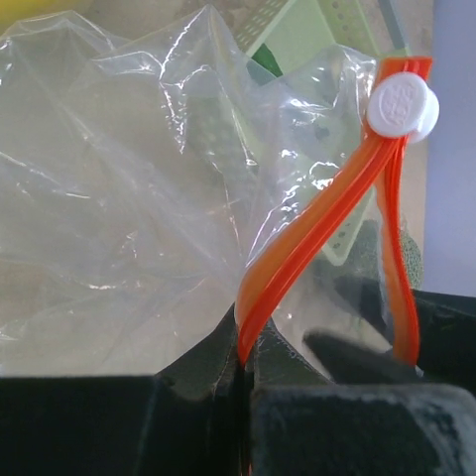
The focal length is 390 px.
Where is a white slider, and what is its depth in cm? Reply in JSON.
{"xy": [403, 108], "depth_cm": 10.7}
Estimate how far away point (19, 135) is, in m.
0.236
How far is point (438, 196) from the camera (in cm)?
75.9
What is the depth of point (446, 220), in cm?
75.1
